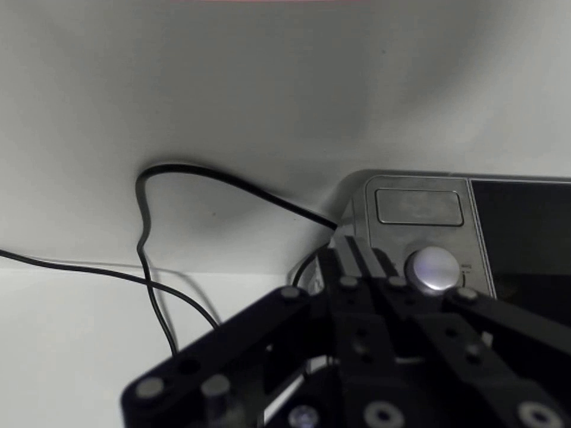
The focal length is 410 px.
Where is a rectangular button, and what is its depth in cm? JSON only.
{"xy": [419, 207], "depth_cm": 28.5}
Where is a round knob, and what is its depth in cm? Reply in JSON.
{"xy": [435, 268], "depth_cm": 25.5}
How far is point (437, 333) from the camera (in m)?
0.097
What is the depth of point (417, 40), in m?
0.202
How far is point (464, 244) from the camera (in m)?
0.274
